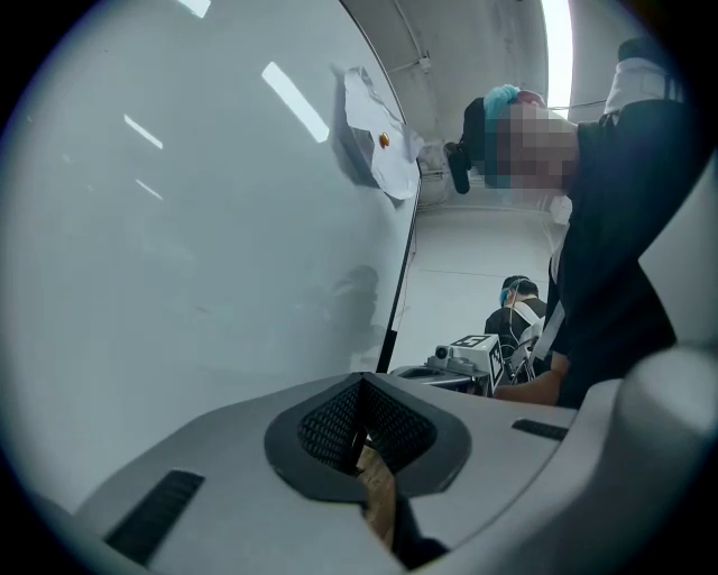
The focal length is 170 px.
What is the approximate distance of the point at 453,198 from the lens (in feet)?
6.430

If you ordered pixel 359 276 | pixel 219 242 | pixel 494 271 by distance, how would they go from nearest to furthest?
pixel 219 242
pixel 359 276
pixel 494 271

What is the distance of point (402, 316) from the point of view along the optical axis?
5.999 ft

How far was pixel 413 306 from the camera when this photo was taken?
1.826m

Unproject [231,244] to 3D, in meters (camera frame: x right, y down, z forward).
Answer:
(-0.093, -0.033, 0.103)

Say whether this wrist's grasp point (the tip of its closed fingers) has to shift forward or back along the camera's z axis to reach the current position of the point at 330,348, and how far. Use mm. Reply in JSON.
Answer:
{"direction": "forward", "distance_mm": 105}

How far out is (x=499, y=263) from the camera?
1586mm

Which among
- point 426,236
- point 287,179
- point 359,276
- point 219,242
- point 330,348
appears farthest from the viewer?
point 426,236

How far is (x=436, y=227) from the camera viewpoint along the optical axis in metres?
2.094

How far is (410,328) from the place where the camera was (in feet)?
5.707

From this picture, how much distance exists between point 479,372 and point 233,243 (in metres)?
0.295

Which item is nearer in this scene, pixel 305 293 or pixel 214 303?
pixel 214 303

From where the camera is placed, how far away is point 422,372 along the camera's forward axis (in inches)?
8.56

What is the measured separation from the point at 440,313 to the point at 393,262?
1.543 meters

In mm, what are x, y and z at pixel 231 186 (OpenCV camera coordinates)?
(-93, -75, 94)

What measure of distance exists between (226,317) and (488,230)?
2.500 meters

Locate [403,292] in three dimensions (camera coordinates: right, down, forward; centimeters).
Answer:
(49.8, 2.7, 194.0)

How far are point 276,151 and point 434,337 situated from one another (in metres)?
1.794

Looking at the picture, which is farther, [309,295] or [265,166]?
[309,295]

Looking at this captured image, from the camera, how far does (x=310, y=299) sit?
0.177 metres

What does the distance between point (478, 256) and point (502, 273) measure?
12.98 inches

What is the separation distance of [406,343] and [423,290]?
619mm

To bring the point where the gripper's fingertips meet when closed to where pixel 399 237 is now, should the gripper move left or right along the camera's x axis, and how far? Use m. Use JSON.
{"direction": "right", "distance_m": 0.085}

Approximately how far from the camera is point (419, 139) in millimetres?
326

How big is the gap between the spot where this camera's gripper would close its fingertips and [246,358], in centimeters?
10.4

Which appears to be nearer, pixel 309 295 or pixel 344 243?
pixel 309 295

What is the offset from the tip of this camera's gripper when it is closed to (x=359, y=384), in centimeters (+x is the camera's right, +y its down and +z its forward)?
(-0.9, 0.6, -1.2)
